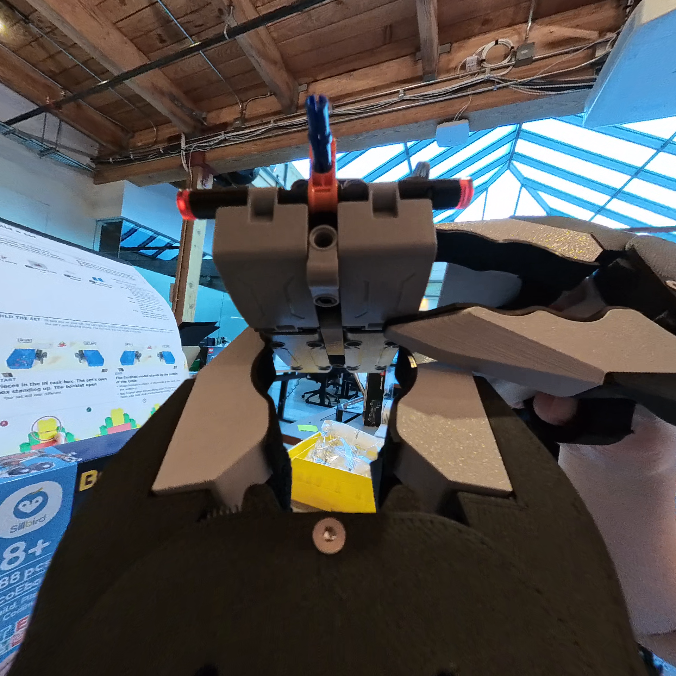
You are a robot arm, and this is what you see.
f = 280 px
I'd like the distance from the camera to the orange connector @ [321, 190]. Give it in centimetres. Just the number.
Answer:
7.5
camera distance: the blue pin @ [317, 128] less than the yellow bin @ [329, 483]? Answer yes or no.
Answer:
Yes
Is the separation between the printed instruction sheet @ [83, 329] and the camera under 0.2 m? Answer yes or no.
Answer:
No
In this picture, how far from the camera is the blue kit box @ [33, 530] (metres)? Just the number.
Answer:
0.254
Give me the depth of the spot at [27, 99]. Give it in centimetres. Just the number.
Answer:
316.9
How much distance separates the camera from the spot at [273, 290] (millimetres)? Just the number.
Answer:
80
